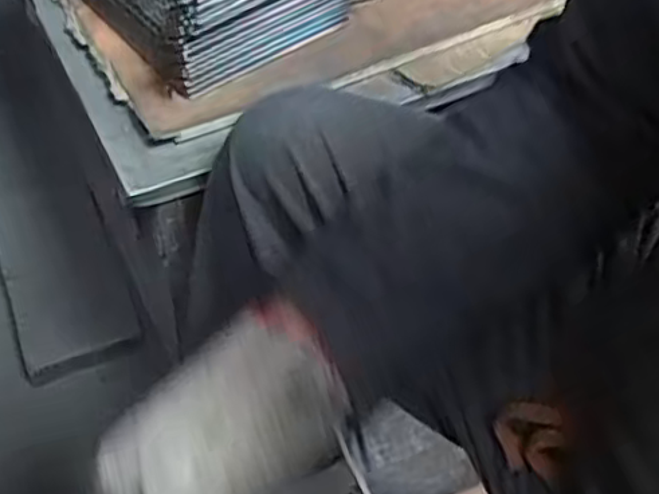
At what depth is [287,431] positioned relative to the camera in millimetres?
355

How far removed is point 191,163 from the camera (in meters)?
0.655

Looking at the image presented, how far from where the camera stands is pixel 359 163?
1.758 ft

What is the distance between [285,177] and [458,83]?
0.837 feet

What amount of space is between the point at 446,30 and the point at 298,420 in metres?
0.520

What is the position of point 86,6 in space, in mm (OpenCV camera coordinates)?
(-228, -226, 730)

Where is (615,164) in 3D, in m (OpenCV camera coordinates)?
(0.128, -0.038, 0.374)

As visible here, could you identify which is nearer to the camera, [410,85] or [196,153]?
[196,153]

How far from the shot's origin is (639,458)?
357 mm

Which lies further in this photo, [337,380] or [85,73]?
[85,73]

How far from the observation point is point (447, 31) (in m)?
0.773

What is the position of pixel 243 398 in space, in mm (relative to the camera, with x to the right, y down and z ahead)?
(-37, 65, 348)

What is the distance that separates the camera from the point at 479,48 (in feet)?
2.501

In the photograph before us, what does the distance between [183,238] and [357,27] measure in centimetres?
26.4

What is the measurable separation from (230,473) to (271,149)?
271 mm

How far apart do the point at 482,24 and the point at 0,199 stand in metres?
0.698

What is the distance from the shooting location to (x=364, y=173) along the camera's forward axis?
0.531 m

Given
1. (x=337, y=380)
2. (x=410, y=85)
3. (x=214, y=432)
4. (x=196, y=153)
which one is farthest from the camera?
(x=410, y=85)

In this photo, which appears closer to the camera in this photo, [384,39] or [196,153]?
[196,153]

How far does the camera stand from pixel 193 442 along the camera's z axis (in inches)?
13.42

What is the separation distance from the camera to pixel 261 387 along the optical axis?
13.90 inches

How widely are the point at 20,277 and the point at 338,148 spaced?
704mm

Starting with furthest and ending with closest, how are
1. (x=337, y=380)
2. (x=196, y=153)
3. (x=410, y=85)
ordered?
(x=410, y=85)
(x=196, y=153)
(x=337, y=380)
